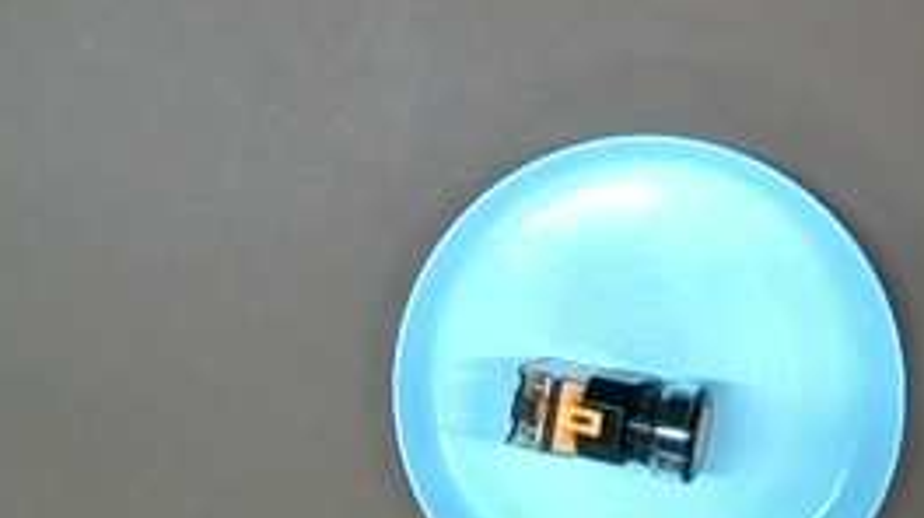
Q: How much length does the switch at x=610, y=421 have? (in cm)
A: 6.9 cm
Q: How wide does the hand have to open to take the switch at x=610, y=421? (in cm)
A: 3.0 cm
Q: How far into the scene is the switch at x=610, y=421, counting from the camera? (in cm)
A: 47.2 cm
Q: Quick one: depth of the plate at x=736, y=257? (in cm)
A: 50.1 cm
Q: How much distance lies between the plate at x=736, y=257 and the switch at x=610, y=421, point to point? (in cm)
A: 7.7 cm
